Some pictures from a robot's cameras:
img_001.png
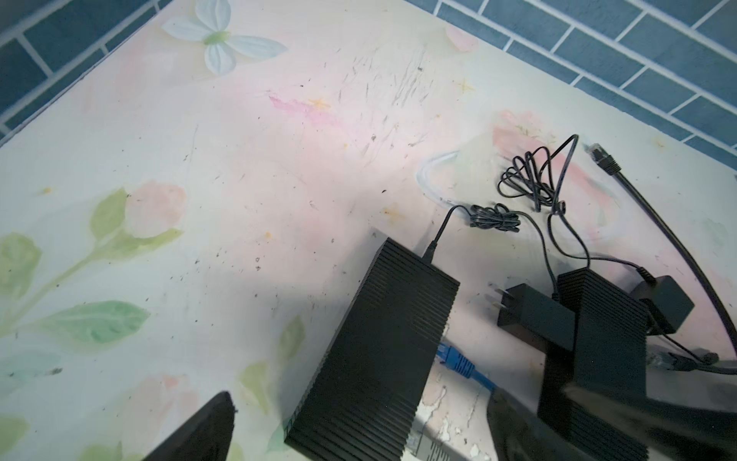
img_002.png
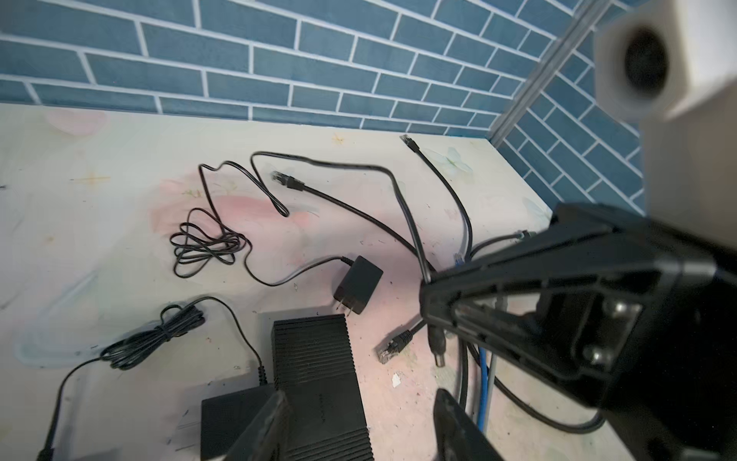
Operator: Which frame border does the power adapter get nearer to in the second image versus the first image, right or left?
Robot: left
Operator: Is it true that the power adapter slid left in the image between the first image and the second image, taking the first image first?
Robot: yes
